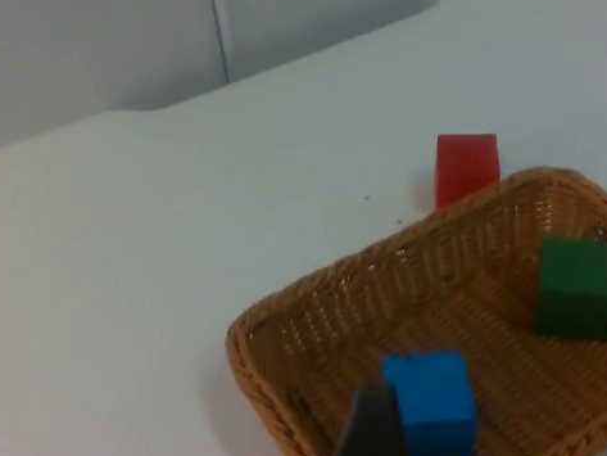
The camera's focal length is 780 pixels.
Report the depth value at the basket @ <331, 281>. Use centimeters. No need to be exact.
The camera is 53 centimeters from the basket @ <331, 281>.
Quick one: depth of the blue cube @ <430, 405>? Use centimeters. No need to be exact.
The depth is 45 centimeters.
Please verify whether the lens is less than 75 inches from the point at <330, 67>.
yes
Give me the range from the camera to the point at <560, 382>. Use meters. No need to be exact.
Maybe 0.52 meters.
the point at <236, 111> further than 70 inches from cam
no
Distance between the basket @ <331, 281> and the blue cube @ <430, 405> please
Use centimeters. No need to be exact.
Looks like 11 centimeters.
